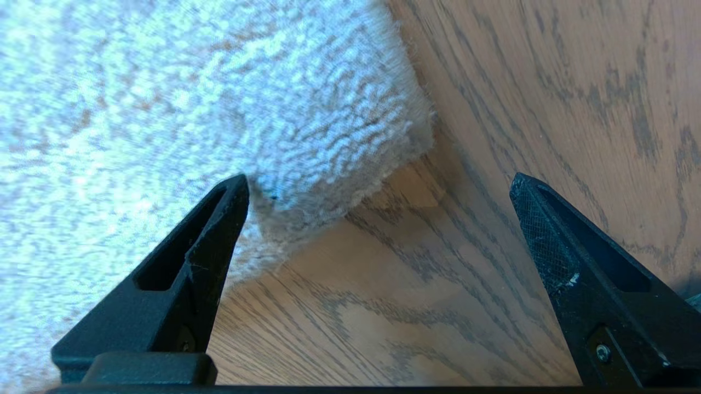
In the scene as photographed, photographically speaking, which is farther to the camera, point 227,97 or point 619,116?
point 619,116

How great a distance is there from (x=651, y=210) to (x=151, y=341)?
255mm

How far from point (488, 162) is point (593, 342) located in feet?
0.34

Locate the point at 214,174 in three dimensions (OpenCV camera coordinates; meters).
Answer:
(-0.058, -0.011, 0.145)

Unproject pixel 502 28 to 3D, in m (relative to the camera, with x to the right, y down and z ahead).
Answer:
(0.056, -0.068, 0.139)

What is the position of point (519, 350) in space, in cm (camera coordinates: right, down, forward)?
(12.1, 11.1, 26.7)

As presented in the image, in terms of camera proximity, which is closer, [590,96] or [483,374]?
[590,96]

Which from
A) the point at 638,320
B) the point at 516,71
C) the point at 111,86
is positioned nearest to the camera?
the point at 638,320

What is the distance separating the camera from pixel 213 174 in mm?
145

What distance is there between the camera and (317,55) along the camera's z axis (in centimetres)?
12.6

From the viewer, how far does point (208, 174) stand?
0.474 feet

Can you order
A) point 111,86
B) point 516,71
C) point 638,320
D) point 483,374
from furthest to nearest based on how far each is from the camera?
1. point 483,374
2. point 516,71
3. point 111,86
4. point 638,320

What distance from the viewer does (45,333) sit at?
17.4 centimetres

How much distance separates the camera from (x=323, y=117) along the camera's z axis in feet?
0.45

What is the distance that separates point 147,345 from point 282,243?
10.6 centimetres

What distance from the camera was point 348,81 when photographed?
5.15 inches

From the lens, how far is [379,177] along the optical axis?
16.1cm

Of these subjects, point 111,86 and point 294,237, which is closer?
point 111,86

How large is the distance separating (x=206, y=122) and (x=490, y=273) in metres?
0.17

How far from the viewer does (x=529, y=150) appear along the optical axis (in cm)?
17.1

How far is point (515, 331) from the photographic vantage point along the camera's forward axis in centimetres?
25.4
